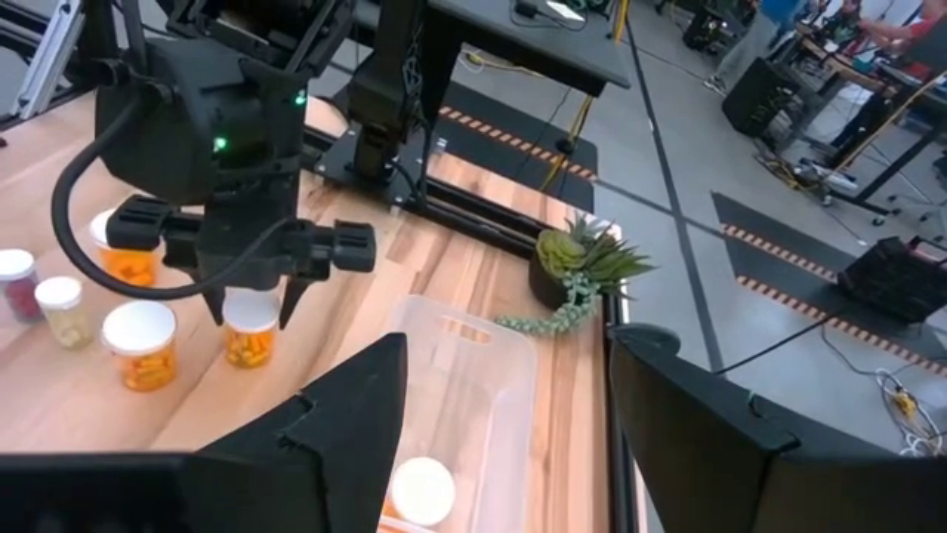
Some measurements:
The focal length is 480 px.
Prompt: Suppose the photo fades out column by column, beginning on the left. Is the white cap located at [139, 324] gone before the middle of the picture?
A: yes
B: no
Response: A

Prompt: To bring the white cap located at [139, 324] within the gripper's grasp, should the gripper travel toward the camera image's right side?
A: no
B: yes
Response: A

